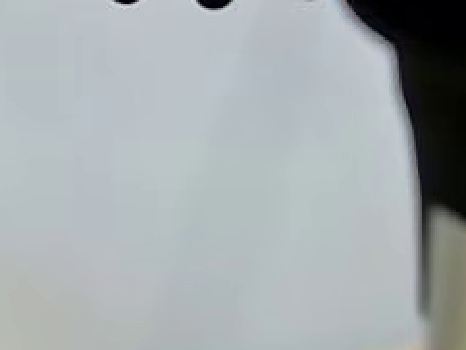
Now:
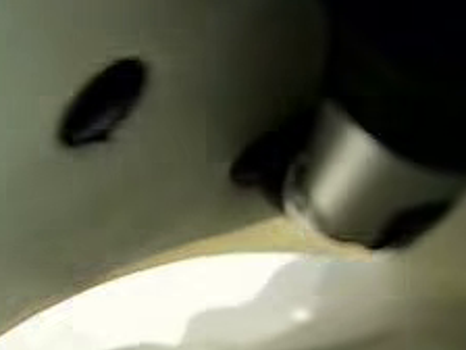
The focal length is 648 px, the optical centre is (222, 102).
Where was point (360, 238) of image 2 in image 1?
on the gripper
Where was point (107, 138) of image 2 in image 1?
out of view
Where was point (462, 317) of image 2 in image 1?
out of view
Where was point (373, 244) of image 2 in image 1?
on the gripper
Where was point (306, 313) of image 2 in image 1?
out of view
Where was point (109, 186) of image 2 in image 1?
out of view
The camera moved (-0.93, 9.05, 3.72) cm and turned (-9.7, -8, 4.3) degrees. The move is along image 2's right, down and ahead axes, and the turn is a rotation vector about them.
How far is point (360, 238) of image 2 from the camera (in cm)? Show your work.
In image 1: it moves with the camera, so can't triangulate
Depth by eye ≈ 10.1 cm
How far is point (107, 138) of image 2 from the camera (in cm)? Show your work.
In image 1: out of view, so can't triangulate
Depth by eye ≈ 10.4 cm
